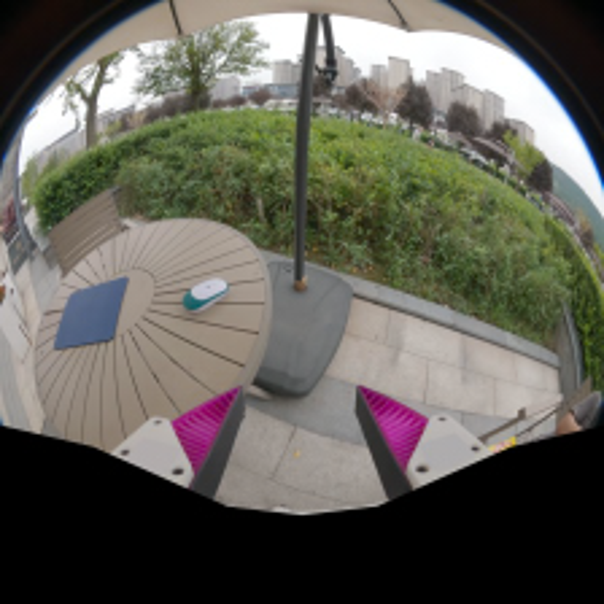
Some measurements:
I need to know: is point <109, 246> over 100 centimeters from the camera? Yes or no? no
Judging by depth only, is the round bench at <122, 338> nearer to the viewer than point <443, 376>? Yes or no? yes
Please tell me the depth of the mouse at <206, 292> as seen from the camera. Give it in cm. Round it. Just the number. 45
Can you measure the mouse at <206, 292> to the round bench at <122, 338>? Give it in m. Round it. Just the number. 0.22
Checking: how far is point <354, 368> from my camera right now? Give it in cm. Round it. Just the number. 124
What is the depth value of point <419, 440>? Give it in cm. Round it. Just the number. 8
